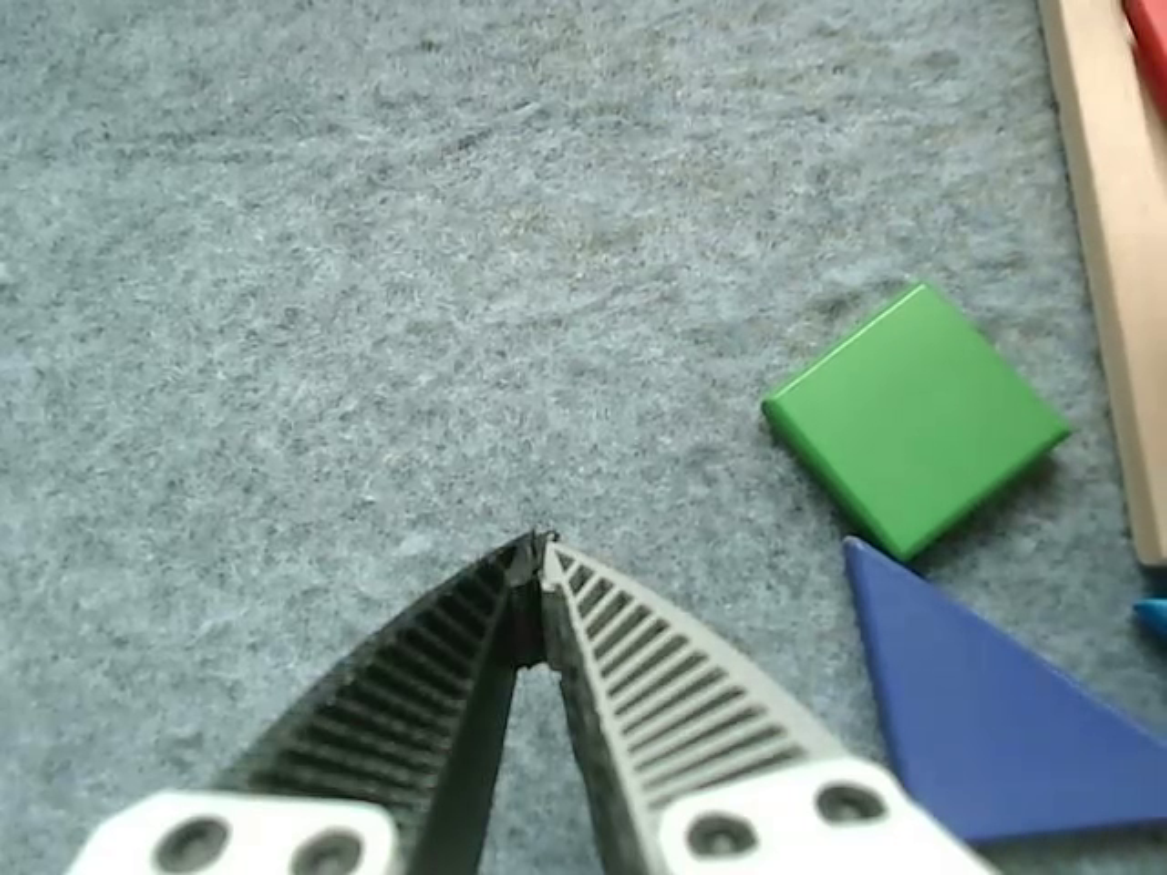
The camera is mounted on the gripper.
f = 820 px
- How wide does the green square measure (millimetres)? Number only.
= 35
